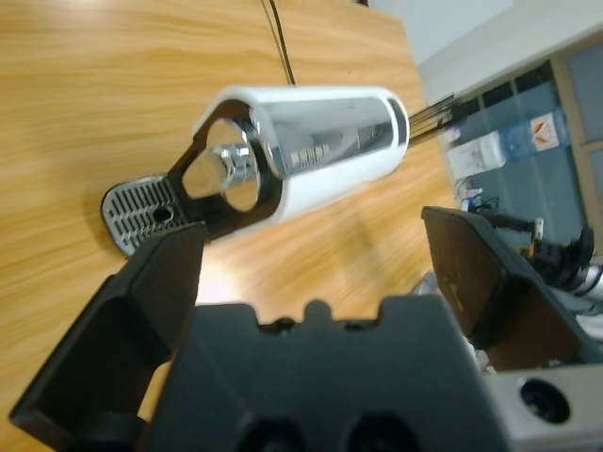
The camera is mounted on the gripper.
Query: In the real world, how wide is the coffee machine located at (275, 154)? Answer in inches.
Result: I'd say 4.0 inches.
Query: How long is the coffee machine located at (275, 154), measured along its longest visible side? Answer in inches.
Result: Somewhere around 12.6 inches.
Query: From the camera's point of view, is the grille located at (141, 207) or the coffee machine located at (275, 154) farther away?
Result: the grille
